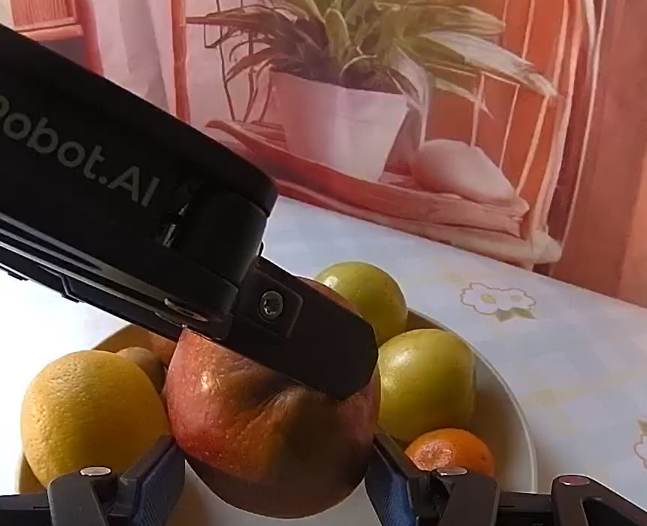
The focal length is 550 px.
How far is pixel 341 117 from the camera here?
19.14 inches

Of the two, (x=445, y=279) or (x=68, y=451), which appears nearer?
(x=68, y=451)

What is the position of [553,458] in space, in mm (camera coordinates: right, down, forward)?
(101, 82, 219)

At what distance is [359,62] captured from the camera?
1.482 ft

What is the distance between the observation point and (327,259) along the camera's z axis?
35.3 cm

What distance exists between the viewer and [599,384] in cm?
25.7

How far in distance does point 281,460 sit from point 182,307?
5.2cm

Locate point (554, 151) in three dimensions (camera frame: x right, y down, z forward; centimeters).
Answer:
(18.0, -8.8, 40.5)

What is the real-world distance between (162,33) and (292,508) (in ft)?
1.833

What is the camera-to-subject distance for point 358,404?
4.42 inches

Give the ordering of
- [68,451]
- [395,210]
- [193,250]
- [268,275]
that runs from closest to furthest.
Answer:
1. [193,250]
2. [268,275]
3. [68,451]
4. [395,210]

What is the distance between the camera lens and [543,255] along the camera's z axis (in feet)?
1.485

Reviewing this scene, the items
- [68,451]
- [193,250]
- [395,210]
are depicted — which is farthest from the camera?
[395,210]

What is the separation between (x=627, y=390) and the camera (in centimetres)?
25.4

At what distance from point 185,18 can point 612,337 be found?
481 millimetres

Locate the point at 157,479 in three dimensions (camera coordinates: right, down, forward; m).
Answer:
(-0.032, 0.042, 0.101)

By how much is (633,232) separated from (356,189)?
24.9cm

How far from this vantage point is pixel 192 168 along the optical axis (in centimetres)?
6.3

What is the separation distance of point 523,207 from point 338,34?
0.210 meters

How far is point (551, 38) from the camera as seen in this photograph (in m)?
0.362

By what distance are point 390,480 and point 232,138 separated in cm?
51.9

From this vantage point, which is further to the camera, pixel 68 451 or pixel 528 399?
pixel 528 399
